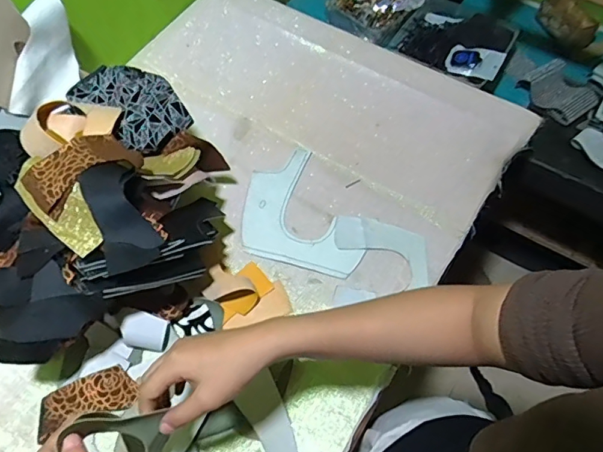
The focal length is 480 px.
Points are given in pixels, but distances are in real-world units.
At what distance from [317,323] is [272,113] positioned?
0.430m

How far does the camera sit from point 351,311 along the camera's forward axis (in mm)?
420

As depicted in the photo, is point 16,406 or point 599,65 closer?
point 16,406

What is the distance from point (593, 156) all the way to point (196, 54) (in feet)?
2.307

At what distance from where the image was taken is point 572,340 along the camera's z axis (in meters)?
0.305

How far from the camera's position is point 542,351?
329mm

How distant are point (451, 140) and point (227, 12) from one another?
0.447m

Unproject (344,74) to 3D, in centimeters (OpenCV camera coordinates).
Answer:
(6.9, -24.5, 77.5)

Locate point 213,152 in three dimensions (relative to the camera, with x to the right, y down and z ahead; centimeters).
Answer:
(-11.2, -9.4, 60.9)

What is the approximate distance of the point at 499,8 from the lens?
3.574ft

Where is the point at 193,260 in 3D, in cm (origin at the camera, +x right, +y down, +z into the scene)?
(-12.1, 3.9, 54.1)

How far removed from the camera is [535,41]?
96.0cm

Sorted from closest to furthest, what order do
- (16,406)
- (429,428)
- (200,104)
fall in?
(429,428)
(16,406)
(200,104)

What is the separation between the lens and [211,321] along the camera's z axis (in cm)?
58.8

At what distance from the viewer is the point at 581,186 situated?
81.2 cm

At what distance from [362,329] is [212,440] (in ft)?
0.819

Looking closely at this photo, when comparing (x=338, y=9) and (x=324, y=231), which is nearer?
(x=324, y=231)

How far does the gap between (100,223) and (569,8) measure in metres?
0.946

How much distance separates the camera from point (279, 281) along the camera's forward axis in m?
0.628

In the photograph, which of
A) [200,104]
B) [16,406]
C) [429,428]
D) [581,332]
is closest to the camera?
[581,332]

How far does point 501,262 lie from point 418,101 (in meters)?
0.800

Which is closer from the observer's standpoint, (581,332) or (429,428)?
(581,332)

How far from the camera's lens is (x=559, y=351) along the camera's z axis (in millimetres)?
318
